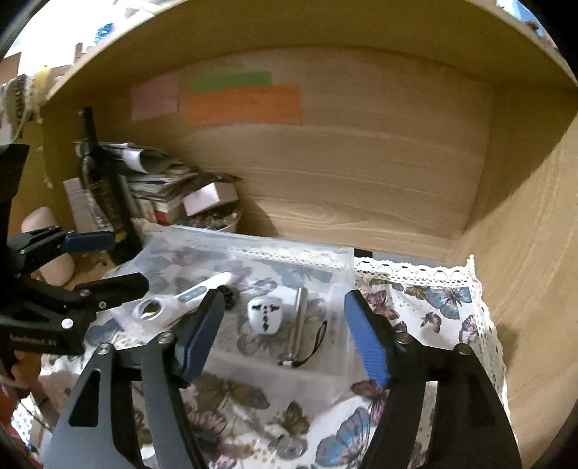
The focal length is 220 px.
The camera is 8.9 inches above the work surface.
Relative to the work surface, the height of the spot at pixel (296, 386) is 0.0 inches.
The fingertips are 4.7 inches off the work surface.
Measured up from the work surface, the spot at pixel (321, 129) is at 7.2 inches.
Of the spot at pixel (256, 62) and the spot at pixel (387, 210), the spot at pixel (387, 210) is lower.
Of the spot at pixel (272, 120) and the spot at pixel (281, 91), the spot at pixel (272, 120) is lower.
